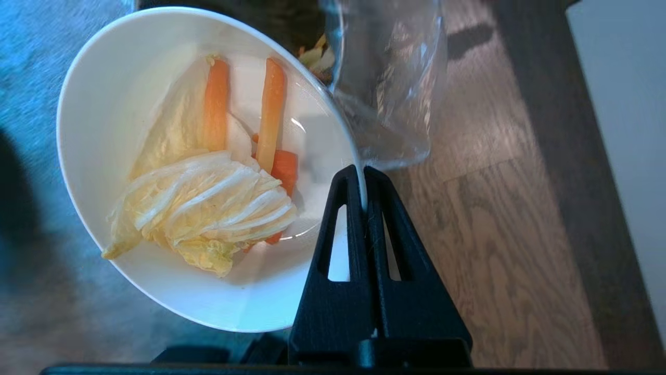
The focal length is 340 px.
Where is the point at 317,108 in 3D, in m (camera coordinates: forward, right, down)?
(0.136, -0.007, -0.033)

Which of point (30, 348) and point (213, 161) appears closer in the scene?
point (213, 161)

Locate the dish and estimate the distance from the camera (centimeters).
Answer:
(120, 88), 12.7 centimeters

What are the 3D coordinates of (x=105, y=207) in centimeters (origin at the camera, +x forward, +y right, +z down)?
(13.7, -9.5, 0.7)

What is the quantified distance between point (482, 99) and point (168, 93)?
501mm

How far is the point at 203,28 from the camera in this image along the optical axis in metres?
0.112

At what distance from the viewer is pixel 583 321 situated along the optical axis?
0.576 metres

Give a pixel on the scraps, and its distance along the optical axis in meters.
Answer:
[208,203], 0.134 meters

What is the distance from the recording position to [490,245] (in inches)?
22.81

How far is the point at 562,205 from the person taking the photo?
537mm

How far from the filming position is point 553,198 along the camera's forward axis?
0.537 metres

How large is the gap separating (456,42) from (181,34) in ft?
1.627

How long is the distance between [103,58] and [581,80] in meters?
0.593

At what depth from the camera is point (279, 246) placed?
16.2 cm

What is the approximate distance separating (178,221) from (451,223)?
52.5 centimetres

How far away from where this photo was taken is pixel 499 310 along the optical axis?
1.988ft

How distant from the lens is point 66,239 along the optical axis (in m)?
0.798

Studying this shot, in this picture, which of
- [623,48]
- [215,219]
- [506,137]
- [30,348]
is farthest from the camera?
[30,348]

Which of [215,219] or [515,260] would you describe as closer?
[215,219]
